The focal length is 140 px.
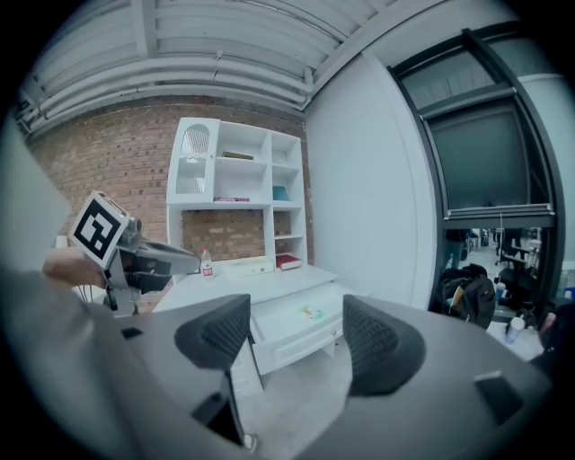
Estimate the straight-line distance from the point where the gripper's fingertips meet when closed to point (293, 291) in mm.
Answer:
617

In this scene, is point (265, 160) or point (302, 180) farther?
point (302, 180)

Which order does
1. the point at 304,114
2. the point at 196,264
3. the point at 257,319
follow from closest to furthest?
the point at 196,264 → the point at 257,319 → the point at 304,114

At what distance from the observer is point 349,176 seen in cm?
106.4

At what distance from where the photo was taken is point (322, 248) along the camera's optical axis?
142.9 cm

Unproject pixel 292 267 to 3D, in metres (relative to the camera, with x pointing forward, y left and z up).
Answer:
(1.017, -0.010, -0.293)

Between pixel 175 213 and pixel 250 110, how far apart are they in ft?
4.382

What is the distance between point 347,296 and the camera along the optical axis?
9.9 centimetres

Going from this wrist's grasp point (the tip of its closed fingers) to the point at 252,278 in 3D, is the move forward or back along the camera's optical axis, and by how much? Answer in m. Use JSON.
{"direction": "forward", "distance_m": 0.735}

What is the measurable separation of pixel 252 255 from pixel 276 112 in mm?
1689

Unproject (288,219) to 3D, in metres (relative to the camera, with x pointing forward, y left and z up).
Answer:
(1.410, 0.024, 0.098)

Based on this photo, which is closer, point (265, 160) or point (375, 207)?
point (375, 207)

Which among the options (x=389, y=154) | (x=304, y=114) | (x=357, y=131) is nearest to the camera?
(x=389, y=154)

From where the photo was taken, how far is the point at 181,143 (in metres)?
0.677

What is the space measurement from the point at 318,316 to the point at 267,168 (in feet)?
3.415

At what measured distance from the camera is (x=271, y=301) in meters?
0.656

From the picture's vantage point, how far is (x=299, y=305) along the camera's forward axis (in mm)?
710

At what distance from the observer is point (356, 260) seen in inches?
41.17

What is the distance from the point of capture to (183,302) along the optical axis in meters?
0.503

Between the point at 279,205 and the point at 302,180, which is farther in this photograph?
the point at 302,180

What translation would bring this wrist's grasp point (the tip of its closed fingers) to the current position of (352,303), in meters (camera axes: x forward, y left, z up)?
(-0.015, -0.054, -0.004)

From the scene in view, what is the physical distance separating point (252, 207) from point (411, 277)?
1221mm

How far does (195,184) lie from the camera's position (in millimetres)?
759

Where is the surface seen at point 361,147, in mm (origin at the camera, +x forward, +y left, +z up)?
(918, -561, 648)

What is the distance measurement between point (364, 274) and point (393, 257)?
28.8 cm

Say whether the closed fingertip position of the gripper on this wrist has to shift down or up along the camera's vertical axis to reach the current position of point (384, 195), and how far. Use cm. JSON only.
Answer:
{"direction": "up", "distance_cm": 28.4}

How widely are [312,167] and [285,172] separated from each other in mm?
499
